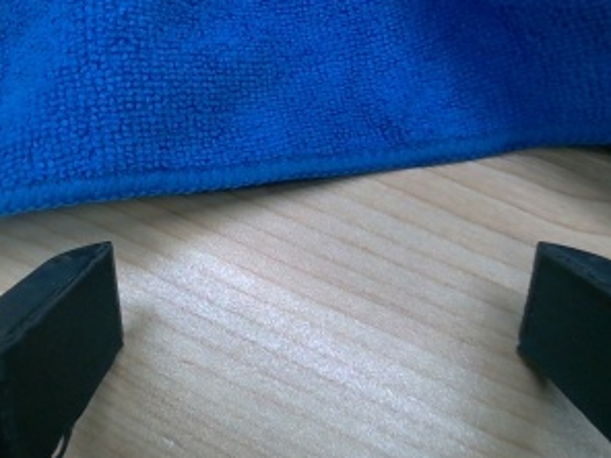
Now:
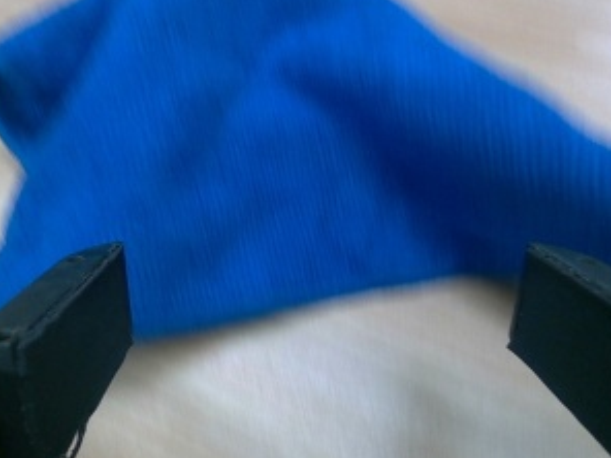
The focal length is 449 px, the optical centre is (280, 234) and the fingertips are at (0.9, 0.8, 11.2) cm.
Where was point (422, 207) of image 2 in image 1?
[467, 66]
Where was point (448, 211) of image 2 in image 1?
[501, 68]
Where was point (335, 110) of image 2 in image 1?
out of view
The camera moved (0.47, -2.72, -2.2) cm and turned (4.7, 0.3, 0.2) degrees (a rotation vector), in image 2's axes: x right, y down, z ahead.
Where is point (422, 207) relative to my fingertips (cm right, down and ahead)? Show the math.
In image 1: (467, 66)
Lens distortion: small
Corrected for the turn = (467, 66) rotated by (-4.7, -0.3, -0.2) degrees = (459, 107)
Disparity in y = 107 − 207 = -100 px
Pixels from centre = 107 − 234 = -127 px
Depth = (focal length × move down − pixels from centre × move ahead) / disparity = (449 × (-2.72) − (-127) × (-2.2)) / (-100) = (-1221.28 − 279.4) / (-100) = -1500.68 / (-100) = 15.0 cm
Right of the camera = (x − centre x) × depth / focal length = (422 − 280) × 15.0 / 449 = 4.7 cm
Down from the camera = (y − centre y) × depth / focal length = (207 − 234) × 15.0 / 449 = -0.9 cm
From the fingertips = (right, down, depth) − fingertips = (4.7, -0.9, 15.0) − (0.9, 0.8, 11.2) = (3.8, -1.7, 3.8) cm
Would the fingertips close on that exact spot? no
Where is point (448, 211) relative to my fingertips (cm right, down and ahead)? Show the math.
In image 1: (501, 68)
Lens distortion: small
Corrected for the turn = (501, 68) rotated by (-4.7, -0.3, -0.2) degrees = (492, 108)
Disparity in y = 108 − 211 = -103 px
Pixels from centre = 108 − 234 = -126 px
Depth = (focal length × move down − pixels from centre × move ahead) / disparity = (449 × (-2.72) − (-126) × (-2.2)) / (-103) = (-1221.28 − 277.2) / (-103) = -1498.48 / (-103) = 14.5 cm
Right of the camera = (x − centre x) × depth / focal length = (448 − 280) × 14.5 / 449 = 5.4 cm
Down from the camera = (y − centre y) × depth / focal length = (211 − 234) × 14.5 / 449 = -0.7 cm
From the fingertips = (right, down, depth) − fingertips = (5.4, -0.7, 14.5) − (0.9, 0.8, 11.2) = (4.5, -1.5, 3.3) cm
Would the fingertips close on that exact spot? no
